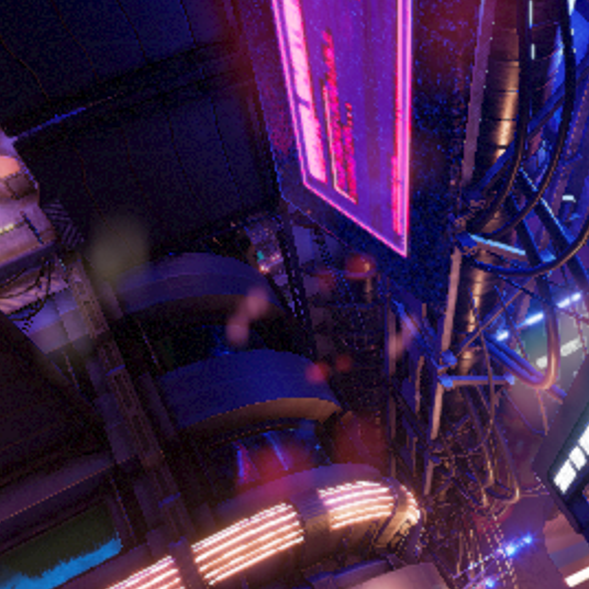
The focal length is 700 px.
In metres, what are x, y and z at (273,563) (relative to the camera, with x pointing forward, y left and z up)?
(11.97, 0.33, -4.67)

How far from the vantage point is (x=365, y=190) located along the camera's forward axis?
1178 centimetres

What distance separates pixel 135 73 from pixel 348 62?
4.05 metres

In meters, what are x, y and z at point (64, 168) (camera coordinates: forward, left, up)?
(12.84, 4.01, 2.19)

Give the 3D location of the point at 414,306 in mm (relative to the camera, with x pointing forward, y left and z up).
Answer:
(14376, -2507, -282)

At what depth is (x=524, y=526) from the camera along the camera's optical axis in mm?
32221

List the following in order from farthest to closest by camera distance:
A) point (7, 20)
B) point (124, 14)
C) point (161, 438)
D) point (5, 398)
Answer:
point (161, 438) → point (5, 398) → point (124, 14) → point (7, 20)

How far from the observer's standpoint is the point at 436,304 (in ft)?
41.3

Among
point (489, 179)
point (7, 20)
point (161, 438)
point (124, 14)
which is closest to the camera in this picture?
point (489, 179)

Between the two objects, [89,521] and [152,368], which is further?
[152,368]

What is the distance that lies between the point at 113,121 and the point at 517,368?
852 centimetres

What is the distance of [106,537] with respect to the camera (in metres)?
13.4

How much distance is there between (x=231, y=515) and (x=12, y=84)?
7998 mm

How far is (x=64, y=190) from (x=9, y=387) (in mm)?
3719

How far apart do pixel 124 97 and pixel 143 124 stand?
0.68 metres

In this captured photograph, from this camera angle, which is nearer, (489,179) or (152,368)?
(489,179)

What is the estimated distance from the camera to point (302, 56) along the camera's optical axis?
10579mm

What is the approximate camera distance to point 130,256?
1528cm

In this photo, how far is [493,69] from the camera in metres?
8.89

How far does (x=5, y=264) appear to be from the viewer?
15.2 metres

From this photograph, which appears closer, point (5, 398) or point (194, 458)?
point (5, 398)

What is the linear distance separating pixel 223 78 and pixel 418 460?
15.0 metres

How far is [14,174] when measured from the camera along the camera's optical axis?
50.6ft
